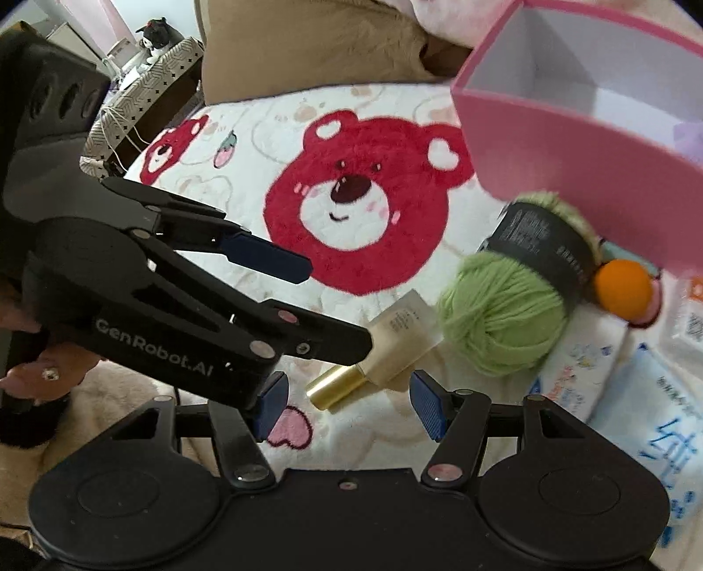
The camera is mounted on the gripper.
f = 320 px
- lens-to-point at (x=528, y=445) distance: 6.3 cm
- the point at (x=545, y=91) camera distance: 25.2 cm
- the point at (x=593, y=313) camera depth: 17.0 cm
- the point at (x=470, y=525) z-depth: 4.3 cm
- the point at (x=507, y=178) depth from viewpoint: 21.2 cm
- estimated depth of the point at (x=418, y=542): 4.1 cm
- the point at (x=483, y=248) distance to camera: 17.9 cm
- the point at (x=593, y=313) distance from the point at (x=483, y=248): 9.0 cm
